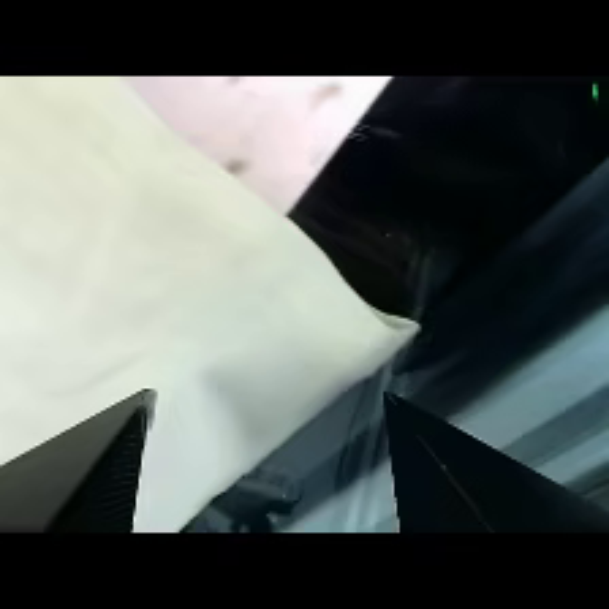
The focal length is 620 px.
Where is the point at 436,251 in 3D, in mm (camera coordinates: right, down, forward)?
(46, -23, 167)

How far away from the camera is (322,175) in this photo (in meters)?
0.164

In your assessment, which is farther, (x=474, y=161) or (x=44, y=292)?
(x=44, y=292)

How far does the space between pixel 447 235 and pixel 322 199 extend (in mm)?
34

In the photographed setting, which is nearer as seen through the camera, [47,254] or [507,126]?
[507,126]

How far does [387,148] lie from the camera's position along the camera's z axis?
155 millimetres

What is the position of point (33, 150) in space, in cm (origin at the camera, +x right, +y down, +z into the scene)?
(-6.6, -5.4, 18.0)

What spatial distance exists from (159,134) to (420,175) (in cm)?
7.0

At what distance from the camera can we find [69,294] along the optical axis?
20.7 cm

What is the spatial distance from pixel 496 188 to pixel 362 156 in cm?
3.4

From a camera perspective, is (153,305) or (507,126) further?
(153,305)

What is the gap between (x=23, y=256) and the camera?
0.202 m

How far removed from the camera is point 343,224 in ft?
0.558

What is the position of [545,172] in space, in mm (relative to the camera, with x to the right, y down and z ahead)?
(66, -39, 148)

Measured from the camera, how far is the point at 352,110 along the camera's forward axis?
153mm

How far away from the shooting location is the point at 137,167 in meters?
0.173

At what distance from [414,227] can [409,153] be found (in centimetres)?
2.0

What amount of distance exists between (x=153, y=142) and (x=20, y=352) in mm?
104

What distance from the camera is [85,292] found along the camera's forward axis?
20.4cm

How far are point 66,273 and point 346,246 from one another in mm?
91

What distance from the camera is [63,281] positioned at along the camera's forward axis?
0.204 m
